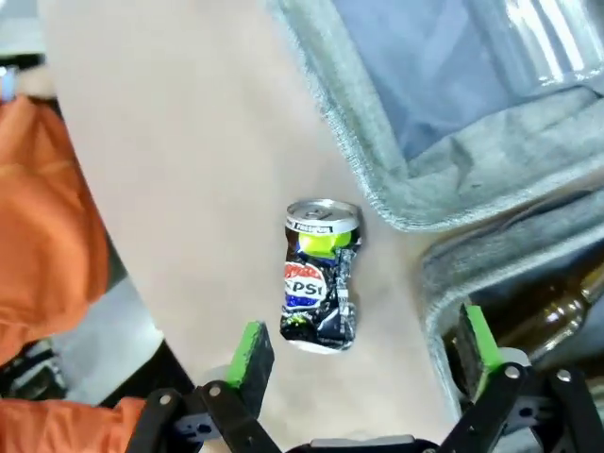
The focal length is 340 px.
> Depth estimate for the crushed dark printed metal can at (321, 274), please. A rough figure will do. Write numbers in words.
twenty-six centimetres
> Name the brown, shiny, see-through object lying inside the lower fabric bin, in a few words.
a brown glass bottle
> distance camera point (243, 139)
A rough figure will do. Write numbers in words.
twenty-nine centimetres
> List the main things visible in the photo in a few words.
crushed can, grey fabric bins, glass bottle, clear plastic container, gripper fingers, orange clothing
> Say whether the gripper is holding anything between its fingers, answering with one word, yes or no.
No
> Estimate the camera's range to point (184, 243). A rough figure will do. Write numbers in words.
thirty-five centimetres
